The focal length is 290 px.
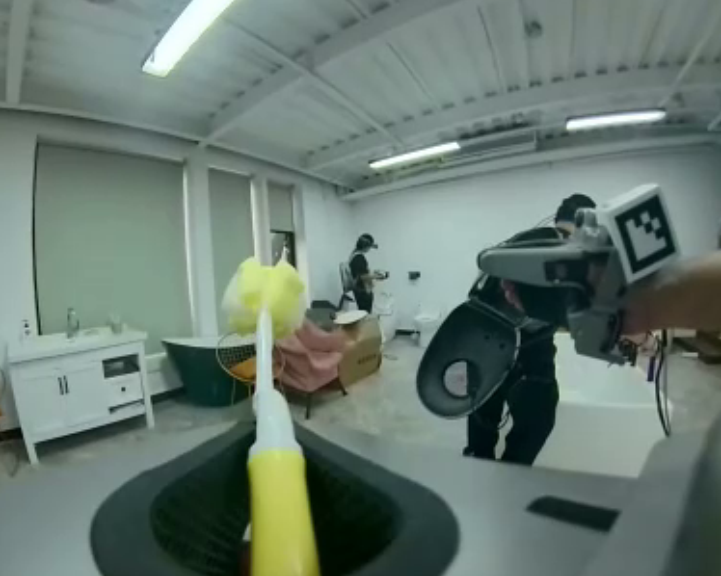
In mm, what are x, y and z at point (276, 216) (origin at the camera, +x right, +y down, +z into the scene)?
(-1187, -1057, 4043)

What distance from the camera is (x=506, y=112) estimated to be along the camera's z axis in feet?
9.431

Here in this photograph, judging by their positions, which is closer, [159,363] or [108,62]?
[108,62]

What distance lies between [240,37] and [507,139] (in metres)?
3.453

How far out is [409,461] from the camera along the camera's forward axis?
0.652m

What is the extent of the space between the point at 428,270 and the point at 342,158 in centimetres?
231.7

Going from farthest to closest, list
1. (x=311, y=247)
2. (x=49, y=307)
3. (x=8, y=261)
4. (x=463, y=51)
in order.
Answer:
(x=311, y=247) → (x=463, y=51) → (x=49, y=307) → (x=8, y=261)

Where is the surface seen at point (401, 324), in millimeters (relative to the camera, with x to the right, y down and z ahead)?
(739, 642, 5298)

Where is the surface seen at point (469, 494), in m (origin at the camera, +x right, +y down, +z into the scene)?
(0.242, 0.405, 0.535)

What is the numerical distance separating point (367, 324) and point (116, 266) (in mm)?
2732

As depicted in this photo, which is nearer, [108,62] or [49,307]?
[108,62]

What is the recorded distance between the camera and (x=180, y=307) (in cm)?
265.7

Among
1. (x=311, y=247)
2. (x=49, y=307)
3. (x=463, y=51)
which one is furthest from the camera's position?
(x=311, y=247)

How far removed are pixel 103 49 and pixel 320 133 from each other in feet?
8.507

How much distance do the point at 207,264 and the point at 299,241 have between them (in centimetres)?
178.1

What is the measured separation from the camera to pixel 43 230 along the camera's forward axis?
4.616ft

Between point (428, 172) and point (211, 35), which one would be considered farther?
point (428, 172)

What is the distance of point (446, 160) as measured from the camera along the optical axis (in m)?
4.226

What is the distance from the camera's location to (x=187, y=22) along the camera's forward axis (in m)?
0.979

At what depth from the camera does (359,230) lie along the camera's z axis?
5.459 metres

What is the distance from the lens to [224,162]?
10.057 ft

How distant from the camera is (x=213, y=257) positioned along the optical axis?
9.928 feet

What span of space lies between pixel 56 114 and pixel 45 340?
2.004m
